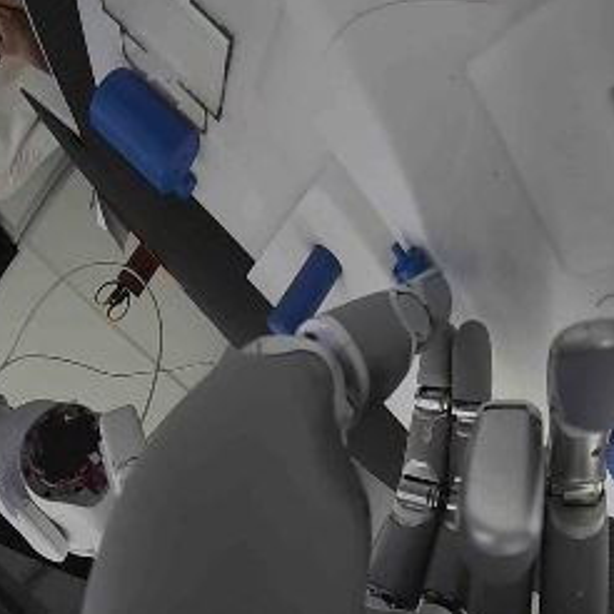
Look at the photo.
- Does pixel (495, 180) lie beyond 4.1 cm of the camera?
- Yep
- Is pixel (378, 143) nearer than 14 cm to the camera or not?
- Yep
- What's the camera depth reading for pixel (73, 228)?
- About 128 cm
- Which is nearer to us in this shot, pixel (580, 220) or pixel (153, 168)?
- Pixel (580, 220)
